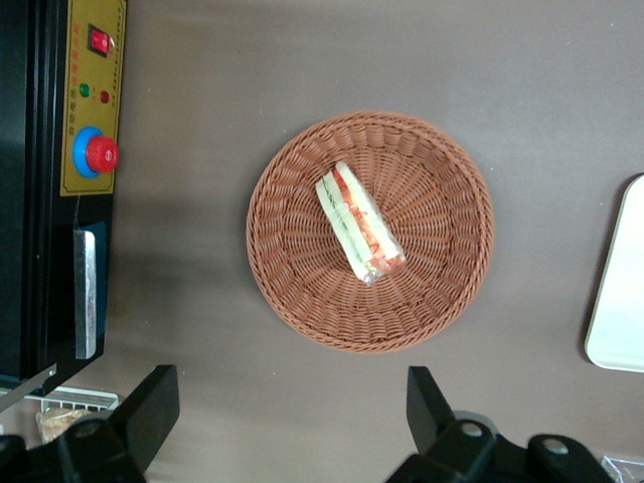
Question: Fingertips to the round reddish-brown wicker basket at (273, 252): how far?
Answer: Approximately 35.0 centimeters.

